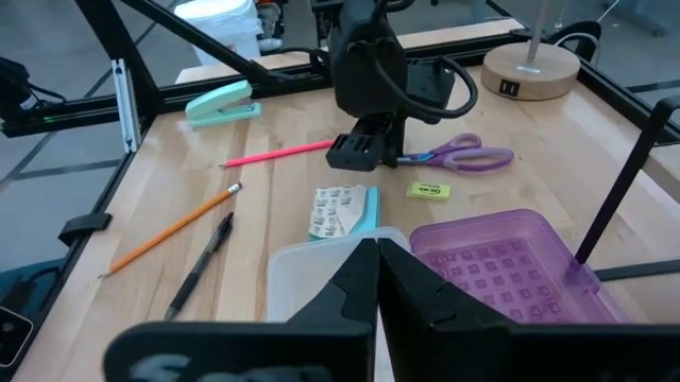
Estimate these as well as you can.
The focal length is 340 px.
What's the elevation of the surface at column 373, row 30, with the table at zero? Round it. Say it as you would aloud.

twenty centimetres

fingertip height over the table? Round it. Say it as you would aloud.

twenty-one centimetres

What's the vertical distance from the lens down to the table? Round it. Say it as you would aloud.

thirty centimetres

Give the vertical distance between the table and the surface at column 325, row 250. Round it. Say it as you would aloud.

two centimetres

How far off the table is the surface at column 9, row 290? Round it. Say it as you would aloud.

four centimetres

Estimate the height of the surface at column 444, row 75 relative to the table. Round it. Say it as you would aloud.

twelve centimetres

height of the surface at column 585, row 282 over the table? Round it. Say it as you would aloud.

three centimetres

